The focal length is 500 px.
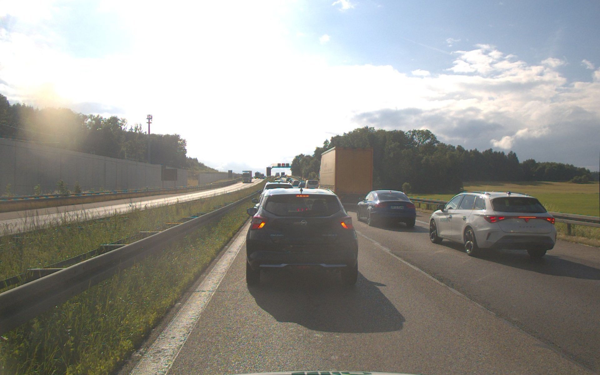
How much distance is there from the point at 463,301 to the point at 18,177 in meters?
50.7

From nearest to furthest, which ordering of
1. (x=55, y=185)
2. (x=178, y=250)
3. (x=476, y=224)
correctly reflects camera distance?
(x=178, y=250)
(x=476, y=224)
(x=55, y=185)

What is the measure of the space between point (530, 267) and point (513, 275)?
50.8 inches

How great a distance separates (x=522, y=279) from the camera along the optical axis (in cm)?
853

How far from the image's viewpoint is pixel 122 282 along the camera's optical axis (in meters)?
5.53

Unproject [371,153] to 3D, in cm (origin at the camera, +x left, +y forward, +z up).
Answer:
(-450, 3394, 200)

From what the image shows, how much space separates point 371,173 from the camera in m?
33.9

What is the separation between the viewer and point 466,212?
1217cm

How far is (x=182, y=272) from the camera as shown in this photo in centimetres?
803

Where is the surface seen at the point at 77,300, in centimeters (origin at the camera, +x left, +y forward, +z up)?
(230, 510, -112)

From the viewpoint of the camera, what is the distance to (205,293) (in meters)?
7.22

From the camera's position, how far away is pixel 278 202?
7644 mm

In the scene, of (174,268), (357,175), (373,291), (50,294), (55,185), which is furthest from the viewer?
(55,185)

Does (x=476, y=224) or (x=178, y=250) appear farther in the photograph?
(x=476, y=224)

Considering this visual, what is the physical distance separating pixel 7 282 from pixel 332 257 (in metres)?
4.27

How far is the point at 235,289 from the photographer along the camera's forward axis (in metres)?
7.50

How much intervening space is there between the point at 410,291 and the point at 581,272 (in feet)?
13.2

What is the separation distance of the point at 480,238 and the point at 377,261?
8.42 feet

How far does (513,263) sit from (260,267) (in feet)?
18.7

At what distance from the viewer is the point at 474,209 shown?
11916 mm

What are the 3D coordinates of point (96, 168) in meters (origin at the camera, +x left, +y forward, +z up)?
(28.42, 68.68, 2.02)

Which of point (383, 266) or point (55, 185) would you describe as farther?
point (55, 185)

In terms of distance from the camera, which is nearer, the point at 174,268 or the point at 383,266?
the point at 174,268
